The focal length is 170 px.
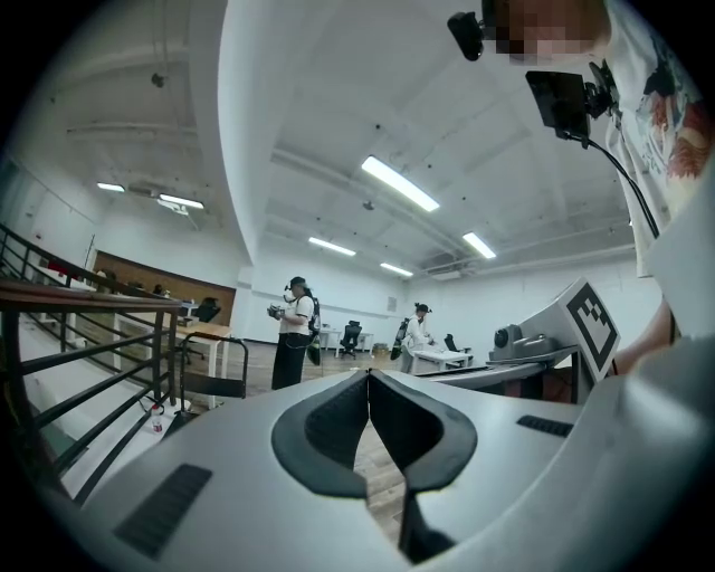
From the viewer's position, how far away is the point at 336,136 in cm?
202.8

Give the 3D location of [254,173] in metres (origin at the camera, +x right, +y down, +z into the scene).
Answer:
(-1.468, -1.505, 1.772)

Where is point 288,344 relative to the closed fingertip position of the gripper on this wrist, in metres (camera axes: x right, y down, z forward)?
(-0.834, 0.577, 1.592)

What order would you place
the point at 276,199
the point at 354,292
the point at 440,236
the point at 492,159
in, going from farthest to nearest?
the point at 354,292 → the point at 440,236 → the point at 276,199 → the point at 492,159

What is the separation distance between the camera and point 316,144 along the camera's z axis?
2155mm

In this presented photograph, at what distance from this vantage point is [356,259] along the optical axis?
18.656 ft

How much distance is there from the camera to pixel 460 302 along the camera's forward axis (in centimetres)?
480.1

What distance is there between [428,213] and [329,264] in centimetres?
333.2

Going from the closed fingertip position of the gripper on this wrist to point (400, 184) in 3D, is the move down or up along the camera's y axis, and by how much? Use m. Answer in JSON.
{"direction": "up", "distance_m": 1.318}

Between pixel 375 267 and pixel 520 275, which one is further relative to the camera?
pixel 375 267

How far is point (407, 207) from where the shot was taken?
10.947ft

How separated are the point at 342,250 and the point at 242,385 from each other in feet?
11.893

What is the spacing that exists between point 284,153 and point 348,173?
1125 millimetres

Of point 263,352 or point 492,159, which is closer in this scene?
point 492,159

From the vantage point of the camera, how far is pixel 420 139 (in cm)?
191.1

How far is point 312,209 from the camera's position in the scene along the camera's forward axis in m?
3.679

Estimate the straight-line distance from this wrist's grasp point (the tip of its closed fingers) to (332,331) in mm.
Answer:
4849

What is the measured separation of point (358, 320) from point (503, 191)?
536.6 centimetres

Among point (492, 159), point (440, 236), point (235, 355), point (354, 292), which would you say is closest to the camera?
point (492, 159)

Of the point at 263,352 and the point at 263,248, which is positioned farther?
the point at 263,248

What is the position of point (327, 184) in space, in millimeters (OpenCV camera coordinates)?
(-654, -1810, 2709)

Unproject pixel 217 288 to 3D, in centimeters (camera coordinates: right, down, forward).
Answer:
(-404.2, 5.5, 379.8)

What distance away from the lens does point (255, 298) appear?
4335 mm

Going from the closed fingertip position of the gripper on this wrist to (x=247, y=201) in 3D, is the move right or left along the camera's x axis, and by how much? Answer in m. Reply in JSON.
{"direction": "left", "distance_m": 1.669}

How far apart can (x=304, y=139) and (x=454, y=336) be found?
588.3cm

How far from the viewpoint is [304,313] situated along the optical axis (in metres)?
1.771

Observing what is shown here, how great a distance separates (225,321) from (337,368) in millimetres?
3359
